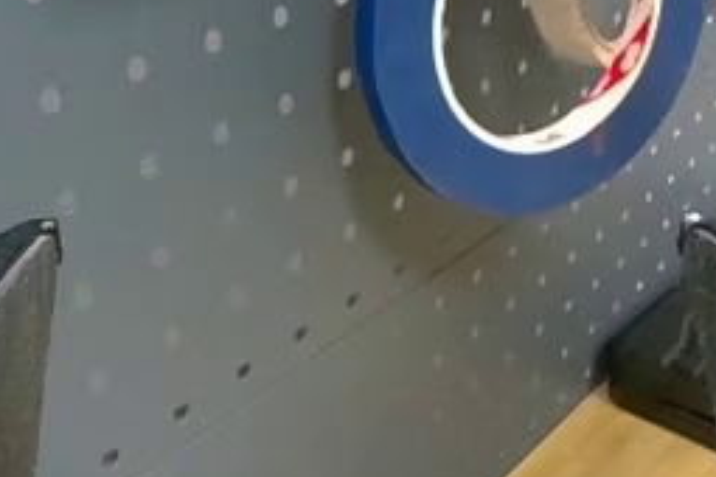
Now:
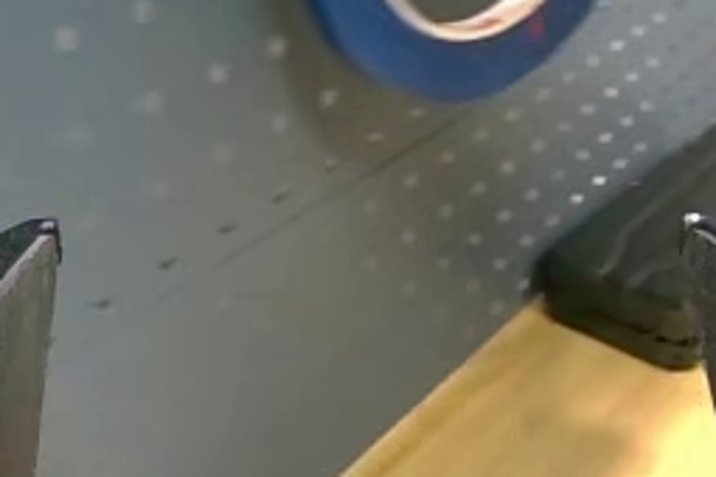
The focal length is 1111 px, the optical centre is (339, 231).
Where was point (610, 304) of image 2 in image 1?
[675, 391]
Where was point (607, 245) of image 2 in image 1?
[672, 331]
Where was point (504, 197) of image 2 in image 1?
[567, 288]
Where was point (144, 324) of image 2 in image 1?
[221, 431]
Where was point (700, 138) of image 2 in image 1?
out of view
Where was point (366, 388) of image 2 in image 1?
out of view
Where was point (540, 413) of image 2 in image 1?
out of view
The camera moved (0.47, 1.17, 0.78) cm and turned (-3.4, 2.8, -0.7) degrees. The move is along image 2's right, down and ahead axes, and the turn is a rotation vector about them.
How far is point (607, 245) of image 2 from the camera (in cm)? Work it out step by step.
Match in image 1: (672, 331)
Lens distortion: small
With the camera's turn undone = (672, 331) rotated by (3.4, -2.8, 0.7) degrees = (612, 268)
Parallax in y = 268 - 245 = 23 px
Pixels from centre = 268 - 231 = 37 px
Depth = (focal length × move down - pixels from centre × move ahead) / parallax = (1111 × 1.17 - 37 × 0.78) / 23 = (1299.87 - 28.86) / 23 = 1271.01 / 23 = 55.3 cm
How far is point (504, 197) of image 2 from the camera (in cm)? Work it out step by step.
Match in image 1: (567, 288)
Lens distortion: small
With the camera's turn undone = (567, 288) rotated by (3.4, -2.8, 0.7) degrees = (510, 224)
Parallax in y = 224 - 197 = 27 px
Pixels from centre = 224 - 231 = -7 px
Depth = (focal length × move down - pixels from centre × move ahead) / parallax = (1111 × 1.17 - (-7) × 0.78) / 27 = (1299.87 - (-5.46)) / 27 = 1305.33 / 27 = 48.3 cm
